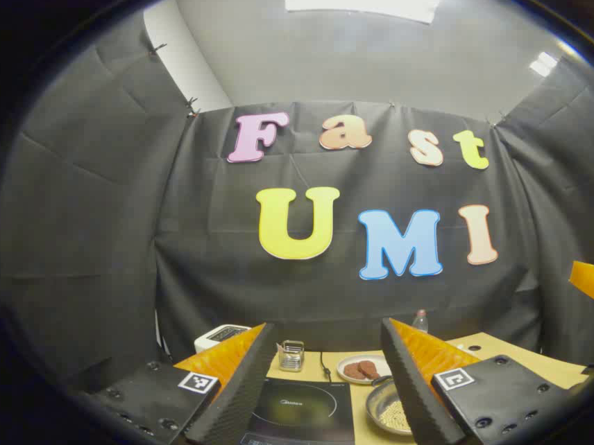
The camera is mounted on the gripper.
[INFO] the point at [346, 279] observed depth: 0.857 meters.
[INFO] shallower of the point at [311, 140] and the point at [216, 340]: The point at [216, 340].
[INFO] direct distance the point at [508, 208]–the point at [311, 140]: 1.131 meters.
[INFO] range to the point at [164, 113]: 0.992 meters.
[INFO] farther from lens, the point at [282, 178] or the point at [306, 68]: The point at [306, 68].
[INFO] dist the point at [216, 340] to the point at [282, 178]: 0.796 meters.
[INFO] the point at [508, 208] depth from viewpoint: 0.750 meters.
[INFO] spatial distance the point at [346, 279] to the point at [164, 113]: 1.426 meters.
